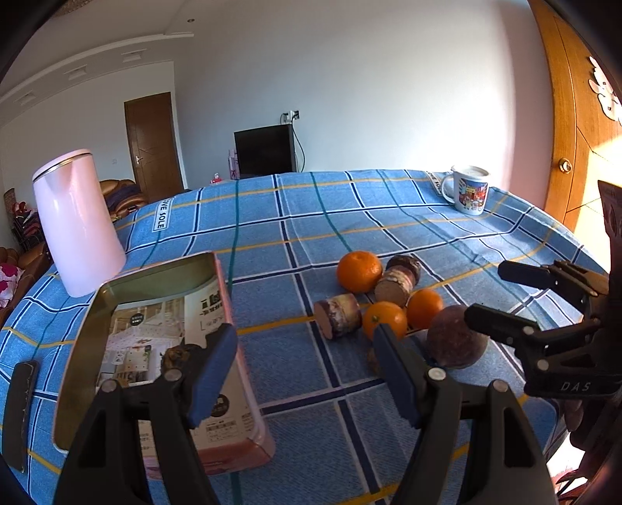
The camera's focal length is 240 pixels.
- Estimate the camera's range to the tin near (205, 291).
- ~24.0 centimetres.
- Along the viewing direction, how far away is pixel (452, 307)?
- ~15.0 centimetres.
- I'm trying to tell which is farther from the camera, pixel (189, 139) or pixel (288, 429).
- Pixel (189, 139).
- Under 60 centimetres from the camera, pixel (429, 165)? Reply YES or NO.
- NO.
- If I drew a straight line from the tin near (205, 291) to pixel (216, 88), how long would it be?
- ~294.0 centimetres.
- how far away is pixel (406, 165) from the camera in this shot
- ~118.7 centimetres.
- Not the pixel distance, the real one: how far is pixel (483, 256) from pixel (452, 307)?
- ~19.6 centimetres.
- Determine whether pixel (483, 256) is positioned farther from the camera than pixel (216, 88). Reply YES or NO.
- NO.
